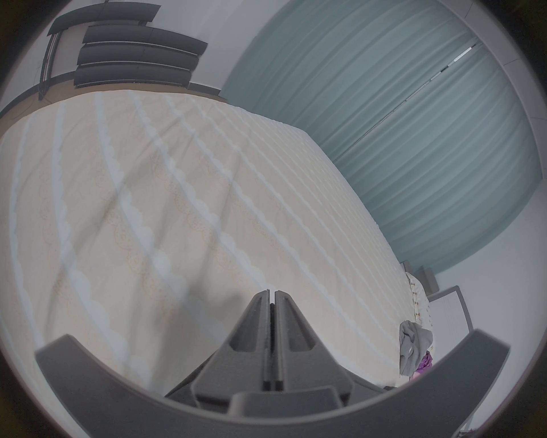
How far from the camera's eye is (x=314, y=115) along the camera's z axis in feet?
3.785

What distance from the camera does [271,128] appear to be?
543 mm

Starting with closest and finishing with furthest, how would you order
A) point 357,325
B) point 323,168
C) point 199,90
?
1. point 357,325
2. point 323,168
3. point 199,90

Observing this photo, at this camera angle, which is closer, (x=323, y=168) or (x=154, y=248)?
(x=154, y=248)

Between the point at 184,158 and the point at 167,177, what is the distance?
5.0cm

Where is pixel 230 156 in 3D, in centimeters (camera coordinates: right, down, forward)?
(-8.2, -12.2, 26.9)

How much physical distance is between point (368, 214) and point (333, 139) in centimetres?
72.9

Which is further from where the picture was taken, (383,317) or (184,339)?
(383,317)

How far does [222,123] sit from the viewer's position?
322 mm

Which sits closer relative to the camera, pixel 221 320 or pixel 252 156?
pixel 221 320

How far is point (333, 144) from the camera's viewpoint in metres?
1.183

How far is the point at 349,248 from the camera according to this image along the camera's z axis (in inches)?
15.59

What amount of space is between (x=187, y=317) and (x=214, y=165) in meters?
0.217

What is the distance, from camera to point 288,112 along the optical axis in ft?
4.109

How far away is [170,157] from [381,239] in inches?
43.37

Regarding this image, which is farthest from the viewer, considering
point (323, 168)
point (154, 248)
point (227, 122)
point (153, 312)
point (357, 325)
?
point (323, 168)

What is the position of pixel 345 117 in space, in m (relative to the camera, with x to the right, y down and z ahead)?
(0.623, -0.869, 1.039)

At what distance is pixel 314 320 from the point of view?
194mm

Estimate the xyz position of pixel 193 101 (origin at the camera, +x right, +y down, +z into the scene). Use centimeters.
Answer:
(-20.6, -30.3, 29.3)

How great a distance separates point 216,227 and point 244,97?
1.894 m

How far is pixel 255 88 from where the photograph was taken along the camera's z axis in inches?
51.08

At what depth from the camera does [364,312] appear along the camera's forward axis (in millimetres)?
287

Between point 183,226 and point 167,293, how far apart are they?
0.238ft
